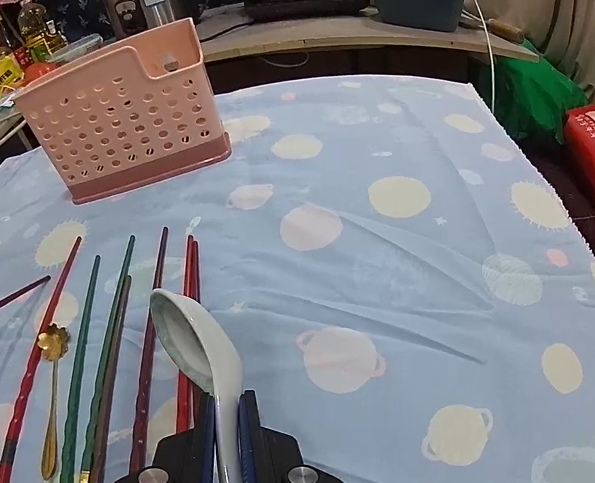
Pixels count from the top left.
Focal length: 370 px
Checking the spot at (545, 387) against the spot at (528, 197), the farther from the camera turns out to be the spot at (528, 197).
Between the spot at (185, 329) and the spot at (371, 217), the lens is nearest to the spot at (185, 329).
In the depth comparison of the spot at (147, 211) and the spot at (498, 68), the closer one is the spot at (147, 211).
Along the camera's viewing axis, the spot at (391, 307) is 9 inches out.
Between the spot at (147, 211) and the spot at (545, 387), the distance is 14 inches.
